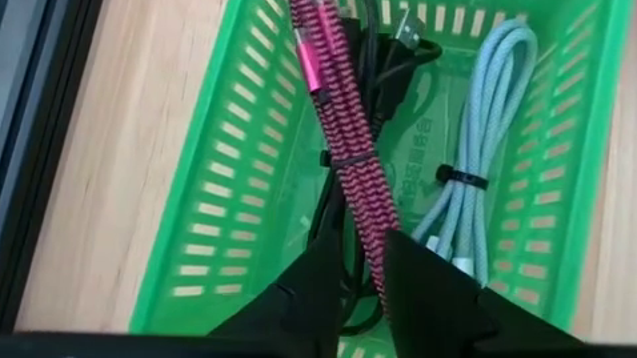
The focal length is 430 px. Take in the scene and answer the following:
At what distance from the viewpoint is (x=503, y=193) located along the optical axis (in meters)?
0.157

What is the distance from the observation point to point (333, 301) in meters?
0.073

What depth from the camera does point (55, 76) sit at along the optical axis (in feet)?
0.680

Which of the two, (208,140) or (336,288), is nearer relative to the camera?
(336,288)

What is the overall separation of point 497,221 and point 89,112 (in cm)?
19.4

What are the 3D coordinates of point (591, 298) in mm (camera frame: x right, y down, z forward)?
(95, 42, 151)

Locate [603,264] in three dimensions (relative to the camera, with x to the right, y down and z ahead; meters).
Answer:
(0.100, 0.030, 0.152)

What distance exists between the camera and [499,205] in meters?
0.158

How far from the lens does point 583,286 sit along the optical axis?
15.2 cm

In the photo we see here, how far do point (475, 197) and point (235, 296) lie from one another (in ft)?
0.313

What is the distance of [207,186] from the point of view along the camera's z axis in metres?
0.144

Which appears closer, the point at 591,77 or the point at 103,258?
the point at 591,77

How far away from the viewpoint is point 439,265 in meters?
0.084

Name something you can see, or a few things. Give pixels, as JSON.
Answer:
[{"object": "black cord", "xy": [377, 45]}, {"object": "maroon cord", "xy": [341, 105]}, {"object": "pale blue cord", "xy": [484, 132]}]

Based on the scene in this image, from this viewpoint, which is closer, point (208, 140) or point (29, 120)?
point (208, 140)

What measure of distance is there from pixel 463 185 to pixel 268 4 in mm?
94

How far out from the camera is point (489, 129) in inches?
6.06

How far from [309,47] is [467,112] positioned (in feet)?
0.200
